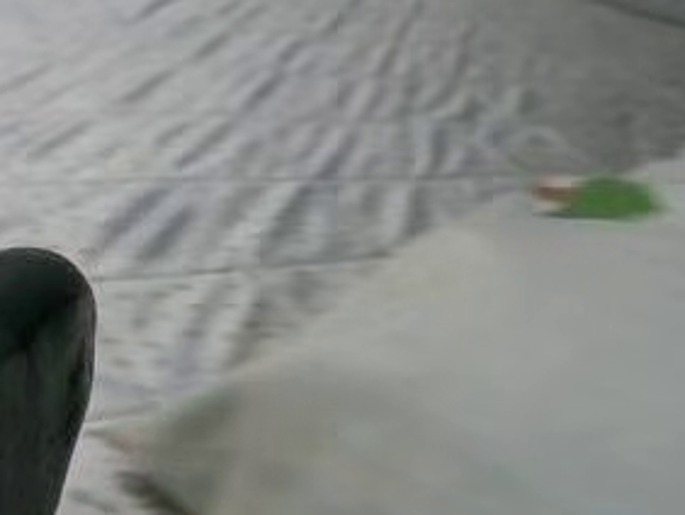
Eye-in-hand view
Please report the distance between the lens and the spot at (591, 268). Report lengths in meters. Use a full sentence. The spot at (591, 268) sits 0.340 m from the camera.
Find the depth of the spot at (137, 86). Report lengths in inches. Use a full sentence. The distance between the lens and the spot at (137, 86) is 29.0 in.
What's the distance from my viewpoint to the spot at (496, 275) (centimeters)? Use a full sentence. Along the camera's viewing axis, the spot at (496, 275) is 34.0 cm out.
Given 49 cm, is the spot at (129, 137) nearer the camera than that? No.
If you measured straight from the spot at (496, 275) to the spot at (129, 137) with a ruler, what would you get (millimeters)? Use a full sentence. distance from the spot at (496, 275) to the spot at (129, 137) is roughly 384 mm
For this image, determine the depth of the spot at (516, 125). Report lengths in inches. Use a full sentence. The spot at (516, 125) is at a depth of 34.3 in.
